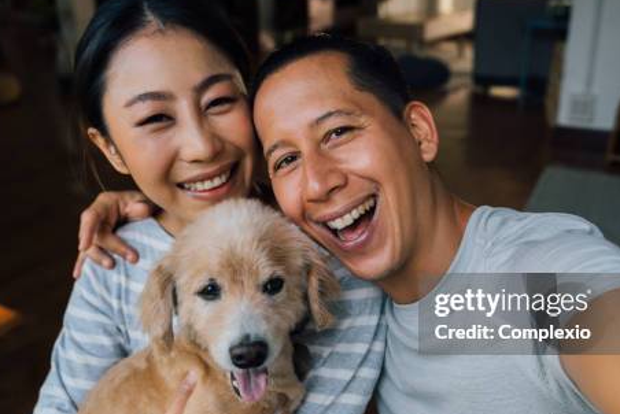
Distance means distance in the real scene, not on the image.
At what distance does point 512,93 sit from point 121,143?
19.8ft

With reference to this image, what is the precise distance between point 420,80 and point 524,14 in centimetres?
122

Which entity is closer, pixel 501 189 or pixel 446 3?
pixel 501 189

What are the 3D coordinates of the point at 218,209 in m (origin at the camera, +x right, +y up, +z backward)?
(-0.13, 0.00, -0.87)

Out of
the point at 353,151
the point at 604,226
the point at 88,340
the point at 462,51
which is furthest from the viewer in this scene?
the point at 462,51

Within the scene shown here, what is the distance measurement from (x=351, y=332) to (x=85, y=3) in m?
6.86

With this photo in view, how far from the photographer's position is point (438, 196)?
830mm

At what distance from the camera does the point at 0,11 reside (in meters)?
10.9

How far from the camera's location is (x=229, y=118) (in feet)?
2.91

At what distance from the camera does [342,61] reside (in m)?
0.81

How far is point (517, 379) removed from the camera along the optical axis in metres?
0.67

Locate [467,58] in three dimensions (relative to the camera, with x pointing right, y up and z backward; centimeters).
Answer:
(220, 208, -831)

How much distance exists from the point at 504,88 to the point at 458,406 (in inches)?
244

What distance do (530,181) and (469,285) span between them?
339 cm

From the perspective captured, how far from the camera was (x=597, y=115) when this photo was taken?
14.8 ft

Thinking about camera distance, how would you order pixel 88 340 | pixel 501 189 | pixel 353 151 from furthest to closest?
pixel 501 189, pixel 88 340, pixel 353 151

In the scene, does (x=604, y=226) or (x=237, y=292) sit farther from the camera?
(x=604, y=226)

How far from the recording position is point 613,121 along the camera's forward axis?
447 centimetres

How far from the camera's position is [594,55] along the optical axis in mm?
4404

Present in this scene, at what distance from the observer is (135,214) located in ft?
3.49

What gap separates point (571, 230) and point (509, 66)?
5.84 meters

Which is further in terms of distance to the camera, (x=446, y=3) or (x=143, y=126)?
(x=446, y=3)

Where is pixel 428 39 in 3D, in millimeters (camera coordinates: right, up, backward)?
(1579, 2231, -7927)
